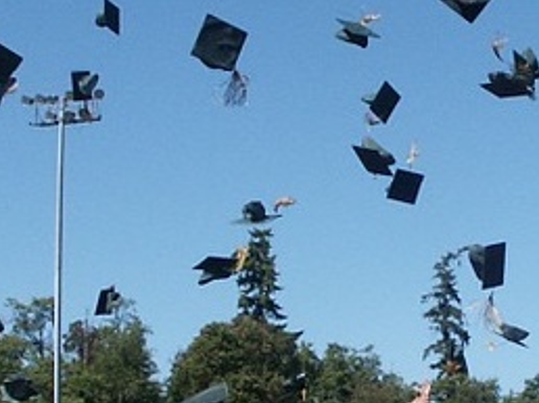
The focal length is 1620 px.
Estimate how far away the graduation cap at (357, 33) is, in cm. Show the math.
Edges: (336, 35), (379, 35)
Real span ~ 37.5 cm
Span in pixels = 379 - 336 = 43 px
Depth = focal length * real span / span in pixels = 1620 * 37.5 / 43 = 1412.8 cm
